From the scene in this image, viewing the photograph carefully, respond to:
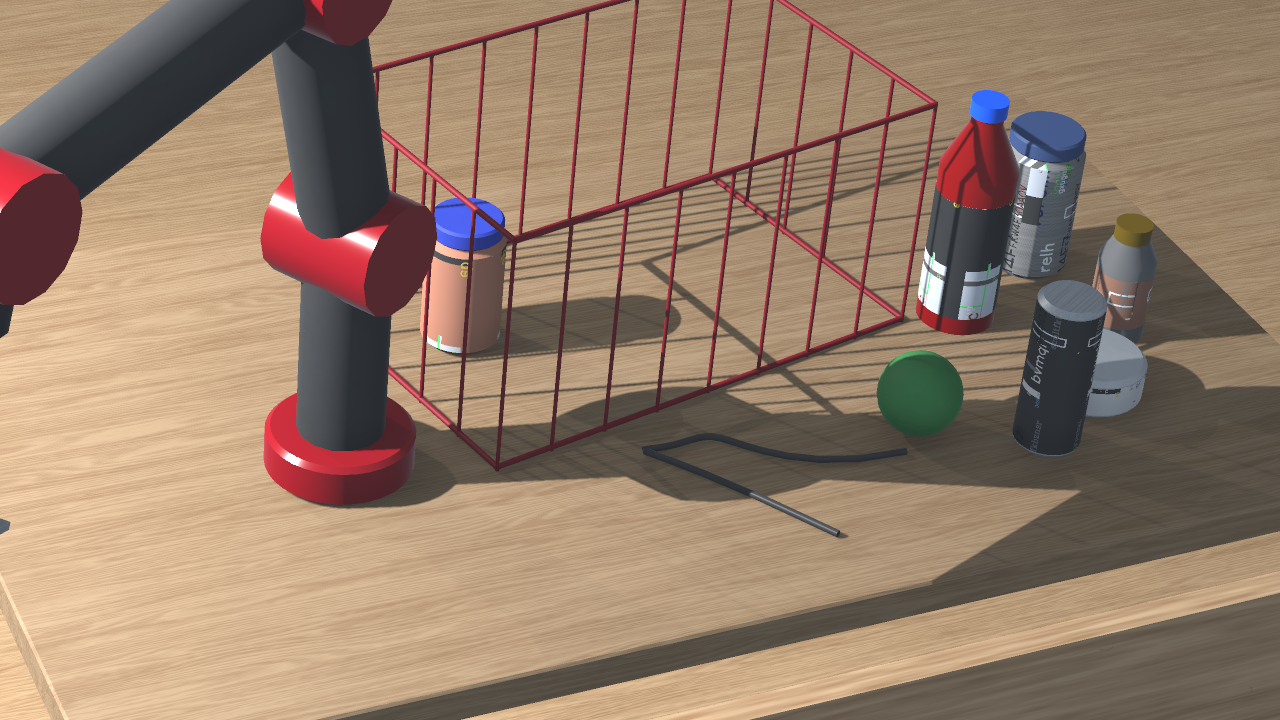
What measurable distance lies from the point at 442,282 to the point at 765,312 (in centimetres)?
25.2

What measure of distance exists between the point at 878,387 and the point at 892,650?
125.0 cm

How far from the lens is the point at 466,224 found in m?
2.520

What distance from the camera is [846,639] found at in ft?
12.257

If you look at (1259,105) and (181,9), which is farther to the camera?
(1259,105)

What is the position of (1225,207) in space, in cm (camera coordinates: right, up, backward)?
(82.3, 21.4, -460.8)

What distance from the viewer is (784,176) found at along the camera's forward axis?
2.483 meters

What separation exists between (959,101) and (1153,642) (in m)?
2.741

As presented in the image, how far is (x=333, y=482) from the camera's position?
7.814ft

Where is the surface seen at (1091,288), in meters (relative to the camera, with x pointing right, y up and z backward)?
(0.342, 0.054, -2.483)

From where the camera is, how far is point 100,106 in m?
1.998

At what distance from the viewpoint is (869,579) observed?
2382 millimetres

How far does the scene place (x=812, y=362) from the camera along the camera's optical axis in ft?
8.555

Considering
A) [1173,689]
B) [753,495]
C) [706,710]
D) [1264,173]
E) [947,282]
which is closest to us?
[706,710]

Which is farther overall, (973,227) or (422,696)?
(973,227)

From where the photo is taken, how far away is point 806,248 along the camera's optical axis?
2741 millimetres

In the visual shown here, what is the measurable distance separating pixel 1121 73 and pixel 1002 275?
2.235 metres
